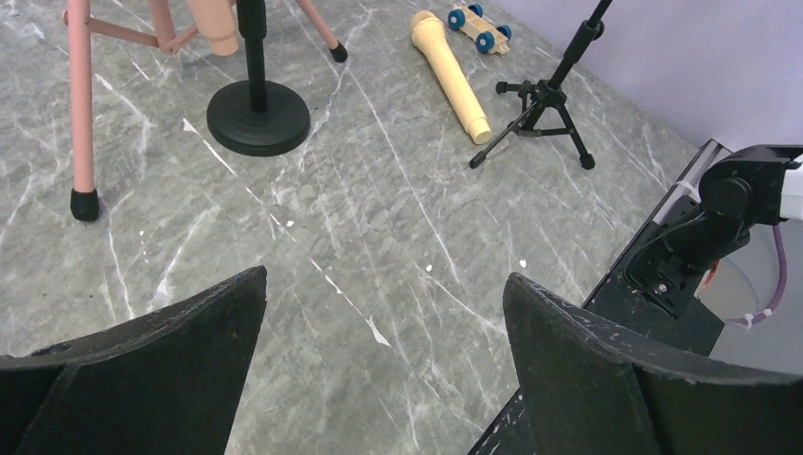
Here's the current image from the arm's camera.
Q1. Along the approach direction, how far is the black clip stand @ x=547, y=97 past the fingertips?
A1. approx. 34.5 centimetres

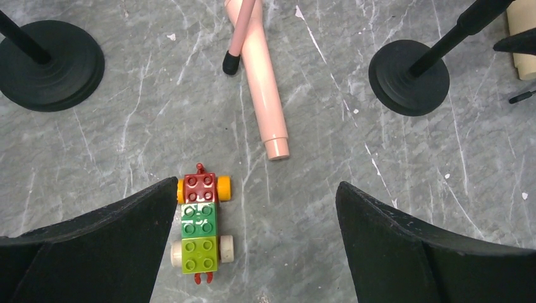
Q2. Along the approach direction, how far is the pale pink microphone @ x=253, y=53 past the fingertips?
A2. approx. 21.5 centimetres

